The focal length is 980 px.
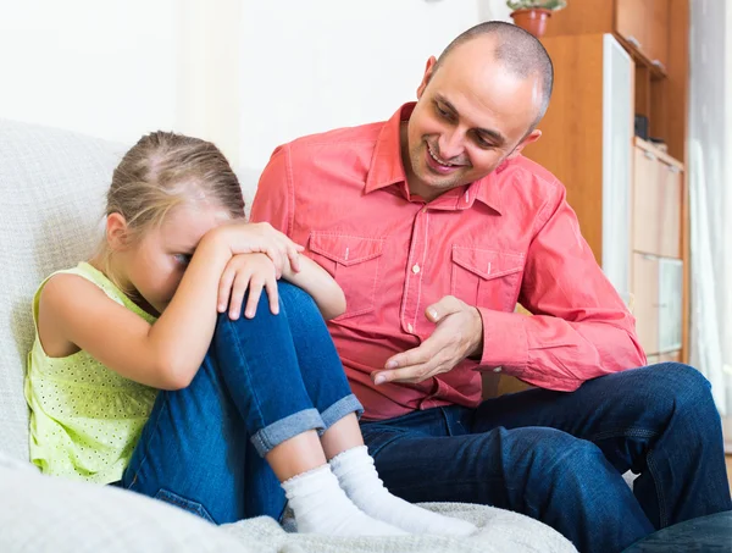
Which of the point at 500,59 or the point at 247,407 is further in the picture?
the point at 500,59

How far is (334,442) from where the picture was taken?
46.0 inches

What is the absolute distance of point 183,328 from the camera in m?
1.08

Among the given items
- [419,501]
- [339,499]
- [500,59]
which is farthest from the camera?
[500,59]

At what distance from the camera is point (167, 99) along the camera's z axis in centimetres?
218

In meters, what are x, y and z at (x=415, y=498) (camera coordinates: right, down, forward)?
(0.07, 0.30, 1.31)

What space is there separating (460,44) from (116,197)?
0.63 metres

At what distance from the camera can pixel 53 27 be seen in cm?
186

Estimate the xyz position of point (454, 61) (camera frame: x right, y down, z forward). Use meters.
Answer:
(0.14, -0.34, 1.56)

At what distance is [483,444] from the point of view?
127cm

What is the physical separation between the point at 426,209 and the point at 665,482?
56 cm

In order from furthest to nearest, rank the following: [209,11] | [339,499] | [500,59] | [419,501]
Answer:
[209,11], [500,59], [419,501], [339,499]

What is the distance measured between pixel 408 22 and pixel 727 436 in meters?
2.58

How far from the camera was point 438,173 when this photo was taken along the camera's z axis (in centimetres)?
153

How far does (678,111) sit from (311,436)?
4.12m

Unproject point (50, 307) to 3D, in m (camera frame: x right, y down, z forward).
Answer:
(-0.38, 0.04, 1.19)

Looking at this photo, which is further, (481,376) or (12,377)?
(481,376)

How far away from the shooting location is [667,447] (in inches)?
53.8

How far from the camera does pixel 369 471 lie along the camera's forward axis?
1.16 metres

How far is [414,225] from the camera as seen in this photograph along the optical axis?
1.59 meters

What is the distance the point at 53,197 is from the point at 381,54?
182cm

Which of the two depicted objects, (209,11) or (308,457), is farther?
(209,11)

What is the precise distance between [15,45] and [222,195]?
0.74 m
